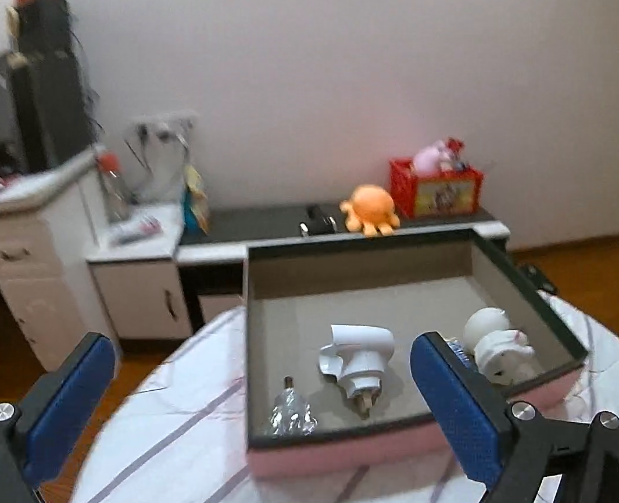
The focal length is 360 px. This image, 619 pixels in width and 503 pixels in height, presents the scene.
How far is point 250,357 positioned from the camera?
27.7 centimetres

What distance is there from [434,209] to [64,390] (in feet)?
4.348

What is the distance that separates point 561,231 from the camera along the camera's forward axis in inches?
68.03

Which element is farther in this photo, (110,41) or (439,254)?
(110,41)

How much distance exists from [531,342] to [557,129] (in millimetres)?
1674

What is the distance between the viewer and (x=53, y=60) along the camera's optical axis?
78.7cm

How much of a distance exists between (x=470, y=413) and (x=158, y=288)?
3.698ft

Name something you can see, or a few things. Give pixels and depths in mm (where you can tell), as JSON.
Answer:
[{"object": "clear glass bottle", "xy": [290, 413]}, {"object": "white hair dryer", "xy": [361, 355], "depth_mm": 264}, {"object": "pink box", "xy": [326, 454], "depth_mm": 204}, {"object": "striped cloth", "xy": [175, 477], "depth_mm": 206}]

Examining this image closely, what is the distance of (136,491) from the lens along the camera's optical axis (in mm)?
191

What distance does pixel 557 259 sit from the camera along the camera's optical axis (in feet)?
5.686

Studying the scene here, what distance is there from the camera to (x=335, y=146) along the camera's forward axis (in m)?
1.321

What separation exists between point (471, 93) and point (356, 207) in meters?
0.740

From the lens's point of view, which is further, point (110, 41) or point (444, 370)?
point (110, 41)

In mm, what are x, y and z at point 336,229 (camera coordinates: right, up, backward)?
(90, 70, -1181)

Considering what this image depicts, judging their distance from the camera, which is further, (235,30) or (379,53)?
(379,53)

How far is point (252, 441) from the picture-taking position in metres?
0.192

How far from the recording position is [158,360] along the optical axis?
3.917 feet

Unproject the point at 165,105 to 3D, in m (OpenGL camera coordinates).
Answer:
(-0.511, 0.529, -1.145)
